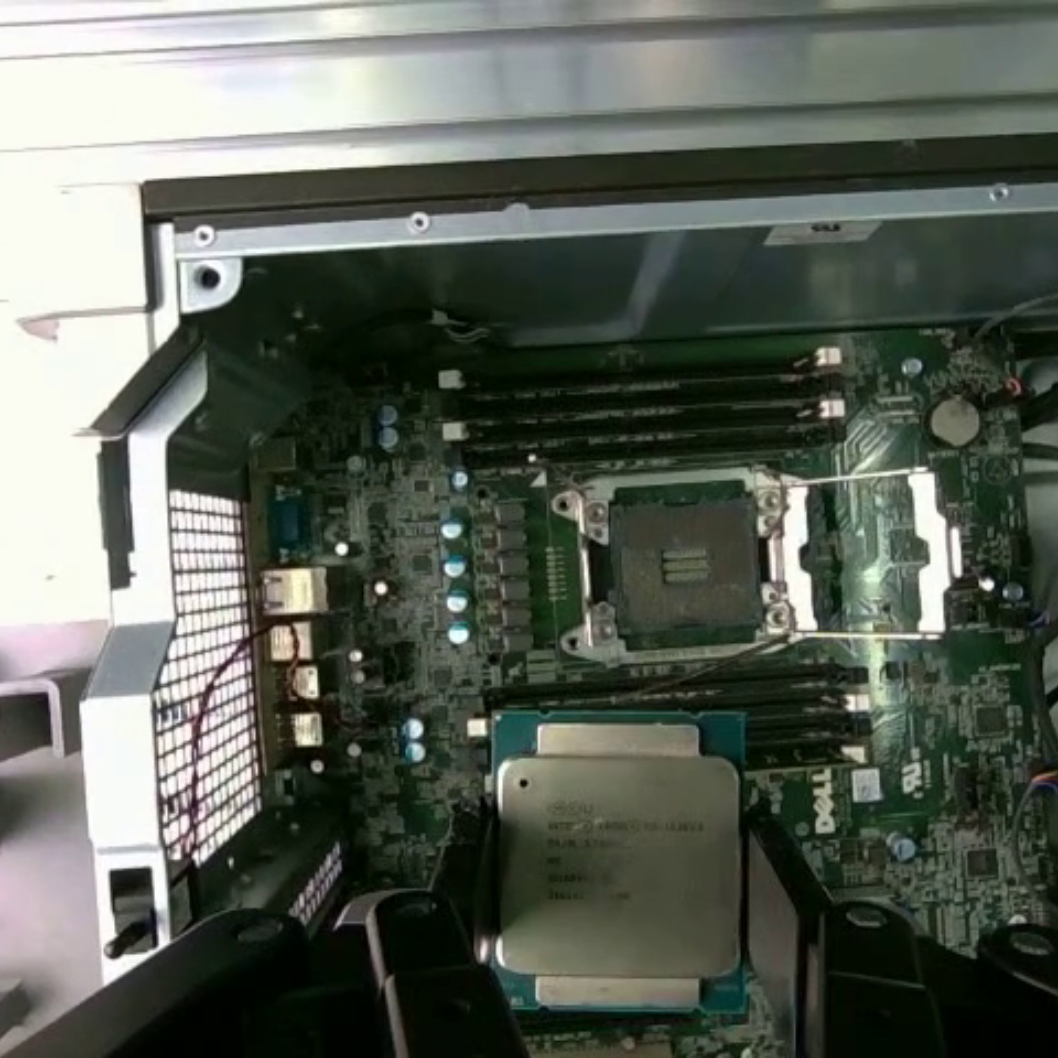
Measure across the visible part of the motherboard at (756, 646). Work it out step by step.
True span ≈ 30.1 cm
Edge pixels: (263, 662), (1023, 638)
Apparent span = √((1023 - 263)² + (662 - 638)²) = 760 px
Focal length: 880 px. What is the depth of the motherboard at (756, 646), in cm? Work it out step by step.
Depth = focal length · true span / apparent span = 880 · 30.1 / 760 = 34.9 cm
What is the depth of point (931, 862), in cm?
35.5
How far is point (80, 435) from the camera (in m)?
0.21
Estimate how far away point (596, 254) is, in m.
0.23
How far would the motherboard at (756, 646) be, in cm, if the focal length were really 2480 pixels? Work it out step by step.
Depth = focal length · true span / apparent span = 2480 · 30.1 / 760 = 98.2 cm
